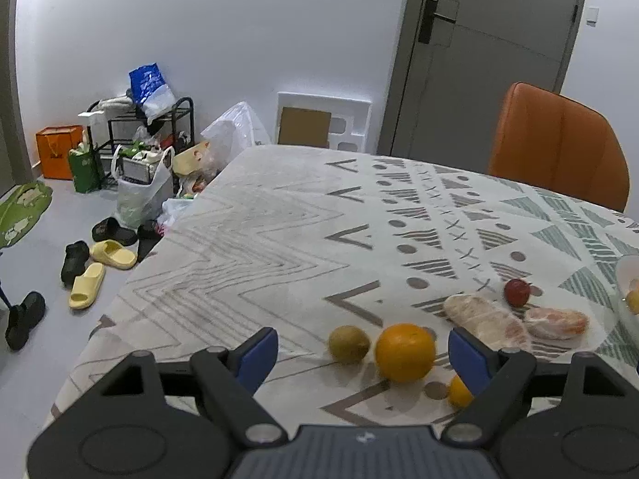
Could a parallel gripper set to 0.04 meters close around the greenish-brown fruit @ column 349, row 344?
yes
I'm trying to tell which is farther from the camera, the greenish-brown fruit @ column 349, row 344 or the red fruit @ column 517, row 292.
the red fruit
